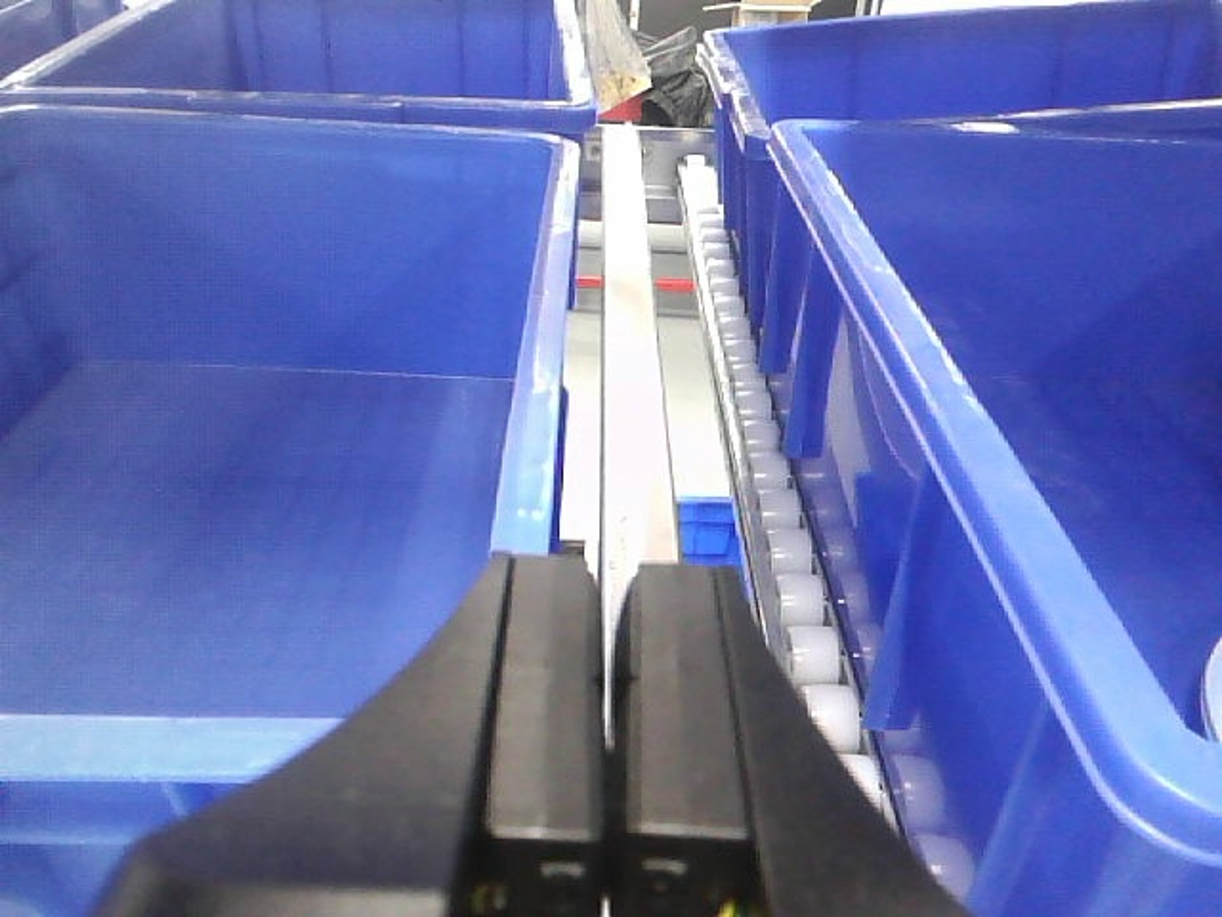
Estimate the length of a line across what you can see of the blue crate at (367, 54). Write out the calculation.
Actual size: about 33.7 cm
Endpoints: (90, 36), (587, 70)
Size in pixels = sqrt((587 - 90)^2 + (70 - 36)^2) = 498 px
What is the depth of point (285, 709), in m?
0.38
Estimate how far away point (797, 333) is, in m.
0.52
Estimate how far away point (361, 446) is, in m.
0.53
